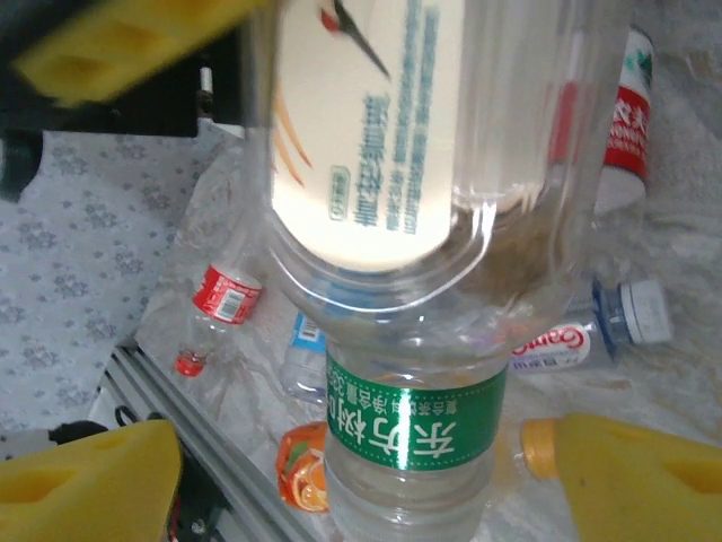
Toward the orange cap located at (537, 431), the plastic bottle located at (605, 321) must move in the image in this vertical direction: down.
Best lateral move for the gripper to line up with the white cap located at (643, 298): right.
From the camera's view, the hand is located, with respect to the plastic bottle located at (605, 321), on the left.
Direction to move the gripper sideways, away from the orange cap located at (537, 431): left.
The orange cap located at (537, 431) is the target; the vertical direction the white cap located at (643, 298) needs to travel in the image is down.
